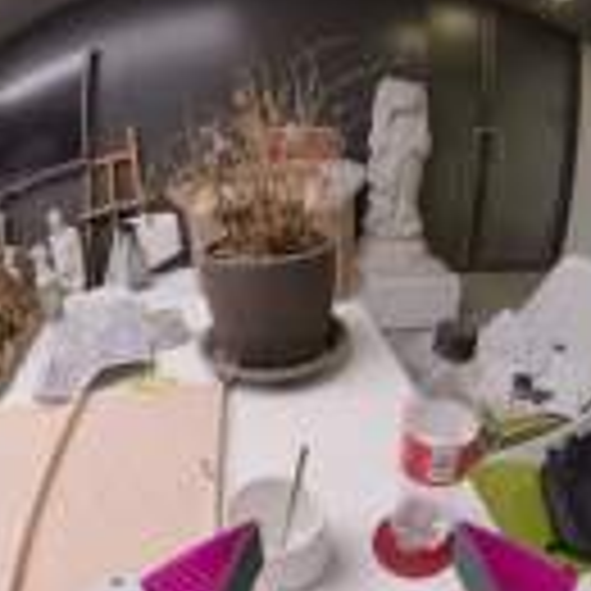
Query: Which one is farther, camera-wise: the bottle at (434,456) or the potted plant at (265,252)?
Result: potted plant
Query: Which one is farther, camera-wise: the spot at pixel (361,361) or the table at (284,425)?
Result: spot at pixel (361,361)
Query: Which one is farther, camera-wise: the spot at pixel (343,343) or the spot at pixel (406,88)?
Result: spot at pixel (406,88)
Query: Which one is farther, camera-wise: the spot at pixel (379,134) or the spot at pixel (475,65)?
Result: spot at pixel (475,65)
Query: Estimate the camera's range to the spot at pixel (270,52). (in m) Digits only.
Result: 2.16
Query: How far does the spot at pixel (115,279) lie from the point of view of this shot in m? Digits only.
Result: 1.93
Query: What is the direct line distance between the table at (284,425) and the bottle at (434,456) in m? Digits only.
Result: 0.30
